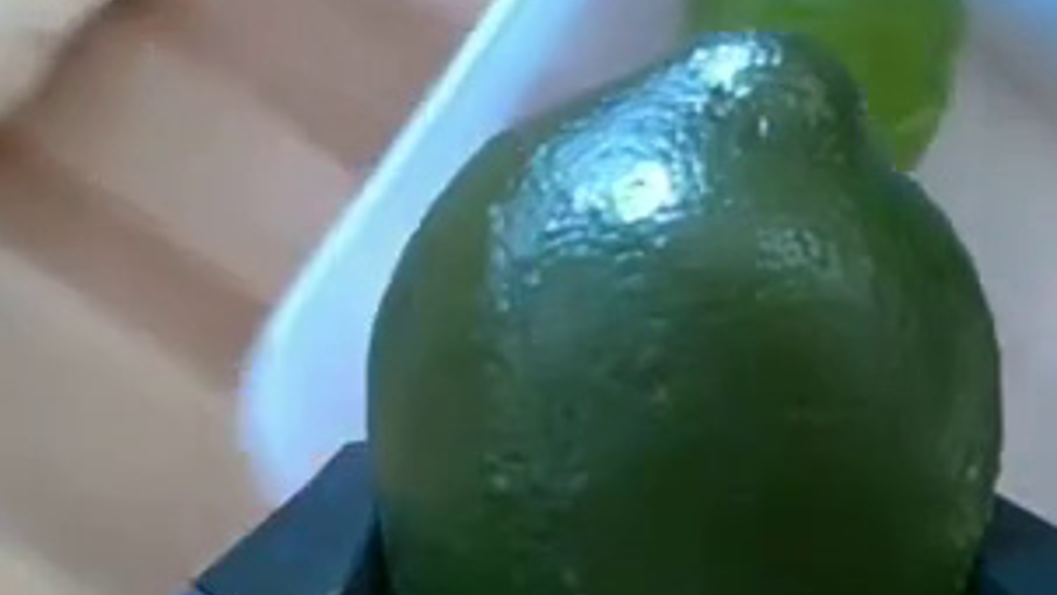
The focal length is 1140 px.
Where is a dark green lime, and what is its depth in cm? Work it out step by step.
Location: (680, 456)
Endpoints: (376, 479), (992, 479)
Apparent size = 992 − 376 = 616 px
Actual size ≈ 4.5 cm
Depth = focal length × actual size / apparent size = 1140 × 4.5 / 616 = 8.3 cm
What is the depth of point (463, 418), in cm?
8.0
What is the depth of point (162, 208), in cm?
19.6
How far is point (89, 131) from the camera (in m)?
0.19
